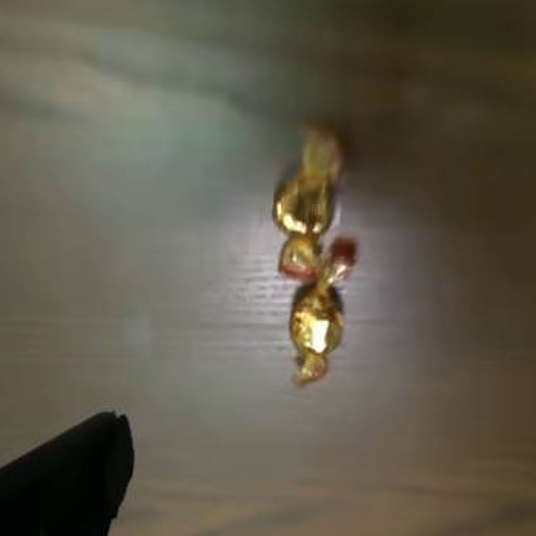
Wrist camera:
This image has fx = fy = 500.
Could you work out how far sideways the hand needs to shift to line up with the gold candies @ (309,275)?

left: 0.015 m

would 0.06 m of forward travel leave the gripper short of the gold candies @ (309,275)
Reply YES or NO.

YES

